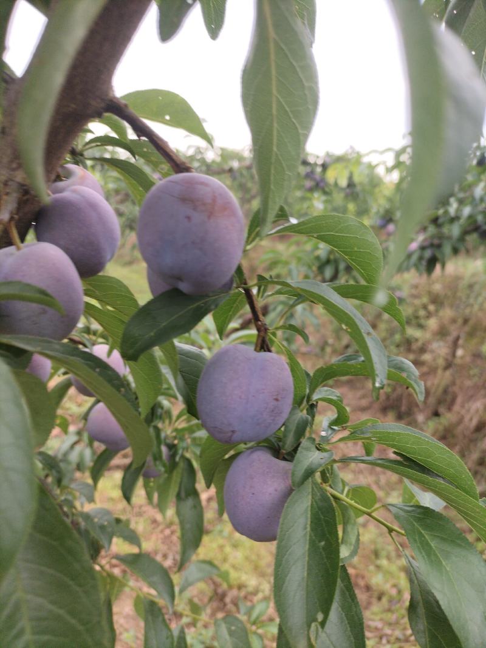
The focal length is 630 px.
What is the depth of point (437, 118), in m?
0.17
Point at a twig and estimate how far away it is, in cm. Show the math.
Pixel: (147, 134)
Edge pixels: (108, 99), (188, 172)
Span in the image = sqrt((188 - 108)^2 + (172 - 99)^2) = 108 px
Physical span ≈ 5.0 cm
Depth = focal length * physical span / span in the image = 630 * 5.0 / 108 = 29.2 cm
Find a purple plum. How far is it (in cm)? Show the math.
Pixel: (192, 232)
Edge pixels: (178, 174), (205, 293)
Span in the image = sqrt((205 - 178)^2 + (293 - 174)^2) = 122 px
Physical span ≈ 5.3 cm
Depth = focal length * physical span / span in the image = 630 * 5.3 / 122 = 27.4 cm
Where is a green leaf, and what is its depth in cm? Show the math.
Pixel: (420, 452)
Edge pixels: (367, 426), (477, 487)
Span in the image = sqrt((477 - 367)^2 + (487 - 426)^2) = 126 px
Physical span ≈ 6.8 cm
Depth = focal length * physical span / span in the image = 630 * 6.8 / 126 = 34.0 cm
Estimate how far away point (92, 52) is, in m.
0.26
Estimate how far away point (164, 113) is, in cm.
38.8
